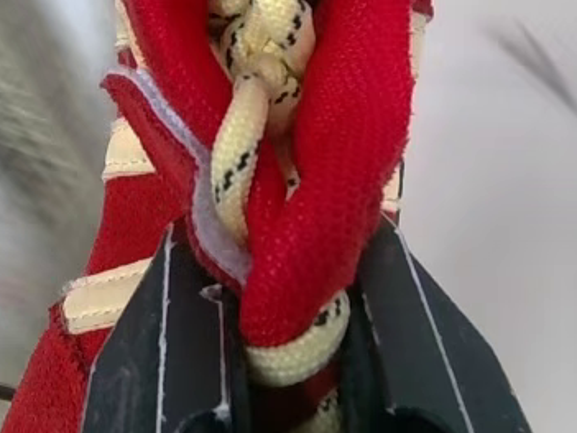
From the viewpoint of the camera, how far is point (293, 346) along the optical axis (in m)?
0.066

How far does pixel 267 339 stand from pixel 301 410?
10 mm

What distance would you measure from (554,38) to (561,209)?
88 millimetres

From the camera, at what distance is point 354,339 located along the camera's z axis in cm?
6.9

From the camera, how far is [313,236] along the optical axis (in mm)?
61

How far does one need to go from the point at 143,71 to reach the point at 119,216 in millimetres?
33

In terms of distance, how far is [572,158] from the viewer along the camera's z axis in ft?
0.836

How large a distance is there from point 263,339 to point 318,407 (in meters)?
0.011

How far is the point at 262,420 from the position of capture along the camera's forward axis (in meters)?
0.070

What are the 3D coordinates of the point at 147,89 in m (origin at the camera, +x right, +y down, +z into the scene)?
(-0.016, -0.014, 0.071)

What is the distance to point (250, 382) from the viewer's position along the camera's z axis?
67 millimetres

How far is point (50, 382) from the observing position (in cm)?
8.7

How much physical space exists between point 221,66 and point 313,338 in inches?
1.20

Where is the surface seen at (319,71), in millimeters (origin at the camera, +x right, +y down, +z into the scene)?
(3, -15, 66)

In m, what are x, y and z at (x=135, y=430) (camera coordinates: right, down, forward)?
(-0.014, 0.019, 0.058)

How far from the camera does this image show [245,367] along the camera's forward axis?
0.212 feet

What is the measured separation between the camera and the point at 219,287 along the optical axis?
68mm
